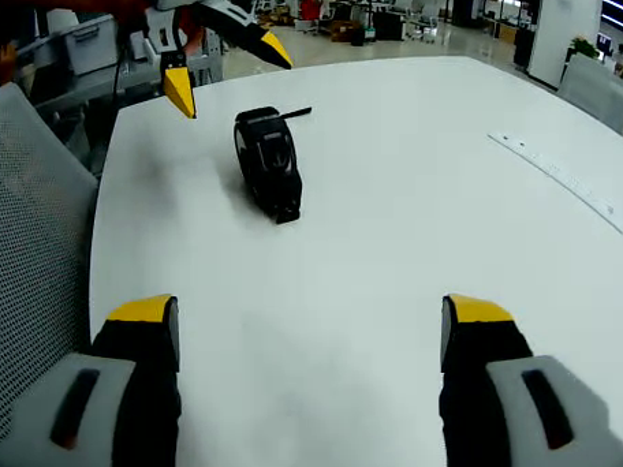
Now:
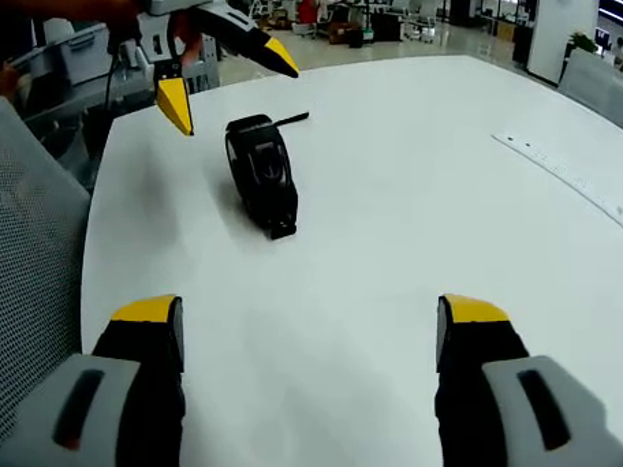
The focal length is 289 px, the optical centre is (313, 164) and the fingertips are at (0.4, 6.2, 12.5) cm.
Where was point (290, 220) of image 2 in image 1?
[295, 207]
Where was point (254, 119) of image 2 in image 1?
[263, 111]
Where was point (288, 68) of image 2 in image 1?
[287, 64]
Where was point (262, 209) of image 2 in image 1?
[269, 196]
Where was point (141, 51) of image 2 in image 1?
[149, 42]
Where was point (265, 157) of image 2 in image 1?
[273, 146]
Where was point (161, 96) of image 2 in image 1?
[168, 84]
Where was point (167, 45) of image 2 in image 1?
[172, 37]
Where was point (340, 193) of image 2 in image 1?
[342, 184]
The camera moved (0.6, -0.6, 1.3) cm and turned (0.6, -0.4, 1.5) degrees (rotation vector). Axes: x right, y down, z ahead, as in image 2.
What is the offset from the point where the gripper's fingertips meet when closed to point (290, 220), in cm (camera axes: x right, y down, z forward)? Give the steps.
Match in image 1: (295, 207)
Lens distortion: small
Corrected for the turn = (295, 207) rotated by (-0.6, 0.4, -1.5) degrees = (298, 211)
Shift in y = 211 − 220 = -9 px, too small to triangulate
Estimated depth ≈ 25.2 cm
Right of the camera = (x − centre x) × depth ÷ focal length = (290 − 313) × 25.2 ÷ 289 = -2.0 cm
Down from the camera = (y − centre y) × depth ÷ focal length = (220 − 164) × 25.2 ÷ 289 = 4.9 cm
Offset = (right, down, depth) − fingertips = (-2.0, 4.9, 25.2) − (0.4, 6.2, 12.5) = (-2.4, -1.3, 12.7) cm
Between the fingers? no
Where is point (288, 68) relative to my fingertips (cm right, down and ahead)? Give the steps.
Match in image 1: (287, 64)
Lens distortion: small
Corrected for the turn = (287, 64) rotated by (-0.6, 0.4, -1.5) degrees = (287, 68)
Shift in x = 287 − 288 = -1 px, too small to triangulate
Estimated depth ≈ 26.3 cm
Right of the camera ≈ -2.3 cm
Down from the camera ≈ -9.1 cm
Offset = (right, down, depth) − fingertips = (-2.3, -9.1, 26.3) − (0.4, 6.2, 12.5) = (-2.7, -15.3, 13.8) cm
Between the fingers? no
